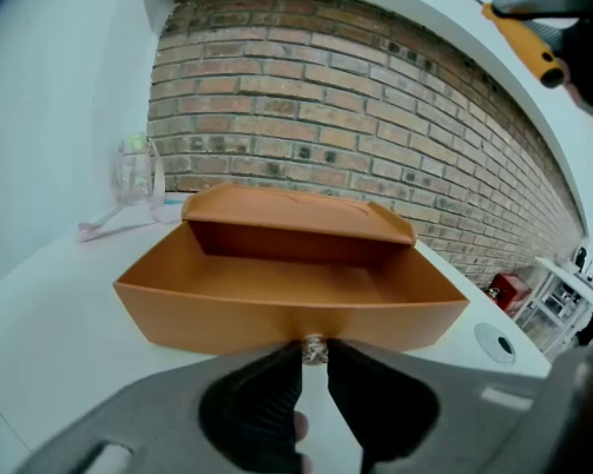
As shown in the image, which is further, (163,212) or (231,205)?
(163,212)

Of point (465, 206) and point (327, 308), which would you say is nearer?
point (327, 308)

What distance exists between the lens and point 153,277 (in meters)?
0.125

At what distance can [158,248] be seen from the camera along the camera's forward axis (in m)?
0.130

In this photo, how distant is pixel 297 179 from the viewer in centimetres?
53.7

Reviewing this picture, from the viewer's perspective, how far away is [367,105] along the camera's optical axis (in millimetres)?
451

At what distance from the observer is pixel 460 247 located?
0.659 meters

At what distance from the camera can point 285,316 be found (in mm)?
100

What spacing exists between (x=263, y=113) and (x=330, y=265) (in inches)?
18.71

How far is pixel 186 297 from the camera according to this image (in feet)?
0.314

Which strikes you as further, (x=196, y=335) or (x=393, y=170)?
(x=393, y=170)

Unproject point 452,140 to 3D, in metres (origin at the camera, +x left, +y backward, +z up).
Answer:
(-0.555, -0.479, 0.372)

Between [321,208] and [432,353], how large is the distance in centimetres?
20.1

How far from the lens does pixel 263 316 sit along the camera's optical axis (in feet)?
0.326

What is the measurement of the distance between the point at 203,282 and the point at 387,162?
59.6 centimetres

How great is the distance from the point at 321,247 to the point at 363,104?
0.503m

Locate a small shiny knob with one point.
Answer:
(314, 349)

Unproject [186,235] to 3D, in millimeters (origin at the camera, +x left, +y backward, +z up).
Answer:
(107, -162, 3)
